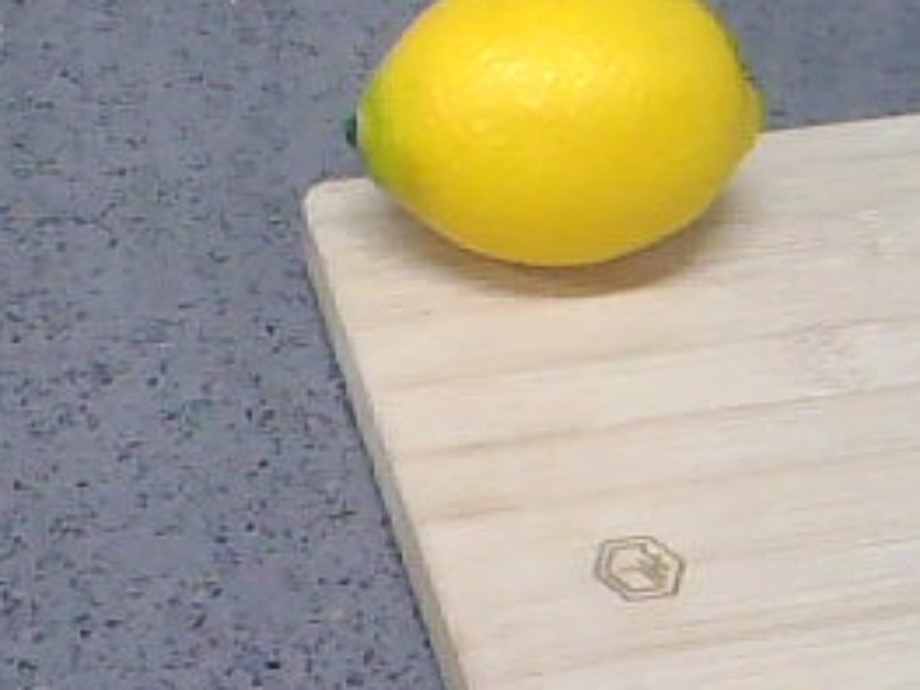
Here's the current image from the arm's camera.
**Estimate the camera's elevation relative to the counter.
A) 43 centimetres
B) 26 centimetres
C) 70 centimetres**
B

